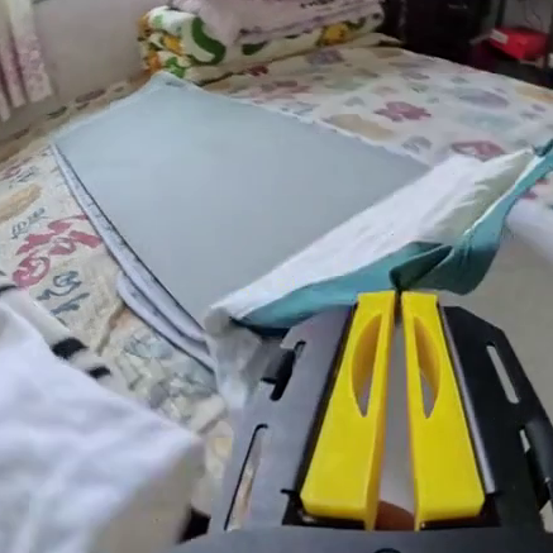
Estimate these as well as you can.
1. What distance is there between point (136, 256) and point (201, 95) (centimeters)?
I'd say 86.5 centimeters.
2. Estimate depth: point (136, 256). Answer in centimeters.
Its depth is about 61.5 centimeters.
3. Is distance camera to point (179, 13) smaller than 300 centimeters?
yes
